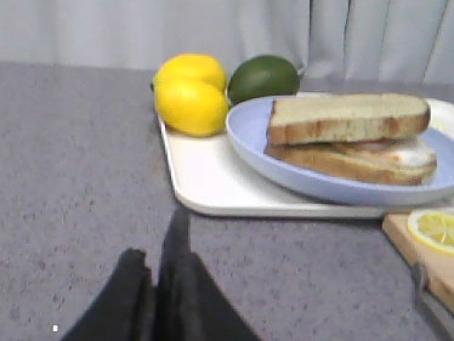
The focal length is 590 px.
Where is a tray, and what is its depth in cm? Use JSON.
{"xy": [211, 180], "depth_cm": 54.3}
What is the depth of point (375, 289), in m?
0.418
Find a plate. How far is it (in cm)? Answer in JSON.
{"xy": [247, 119], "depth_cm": 61.6}
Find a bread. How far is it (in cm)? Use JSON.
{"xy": [390, 115], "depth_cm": 52.5}
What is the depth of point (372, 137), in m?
0.521
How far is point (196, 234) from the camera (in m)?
0.459
